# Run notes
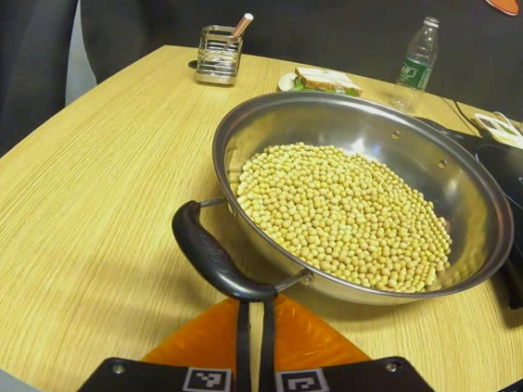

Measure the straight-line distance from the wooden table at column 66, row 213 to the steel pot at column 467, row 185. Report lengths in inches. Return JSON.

{"value_in": 15.9}

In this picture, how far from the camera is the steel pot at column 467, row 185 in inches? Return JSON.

{"value_in": 10.7}

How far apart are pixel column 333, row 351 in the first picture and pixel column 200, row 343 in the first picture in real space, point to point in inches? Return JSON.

{"value_in": 2.0}

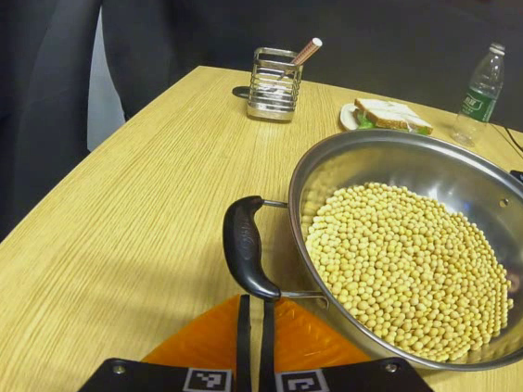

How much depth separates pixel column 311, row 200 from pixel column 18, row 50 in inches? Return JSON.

{"value_in": 5.0}

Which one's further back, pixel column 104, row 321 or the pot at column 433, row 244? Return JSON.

{"value": "pot at column 433, row 244"}

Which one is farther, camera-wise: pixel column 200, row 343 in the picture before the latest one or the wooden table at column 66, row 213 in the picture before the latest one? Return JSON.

{"value": "wooden table at column 66, row 213 in the picture before the latest one"}

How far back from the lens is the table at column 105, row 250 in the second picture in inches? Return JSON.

{"value_in": 8.3}

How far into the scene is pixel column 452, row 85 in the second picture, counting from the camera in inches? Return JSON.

{"value_in": 24.0}

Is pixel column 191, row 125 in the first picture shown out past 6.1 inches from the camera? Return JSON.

{"value": true}

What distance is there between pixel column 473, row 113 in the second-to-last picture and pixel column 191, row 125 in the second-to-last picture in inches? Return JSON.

{"value_in": 27.5}

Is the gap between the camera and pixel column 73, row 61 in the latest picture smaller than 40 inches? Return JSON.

{"value": true}

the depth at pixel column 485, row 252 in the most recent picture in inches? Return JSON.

{"value_in": 9.6}

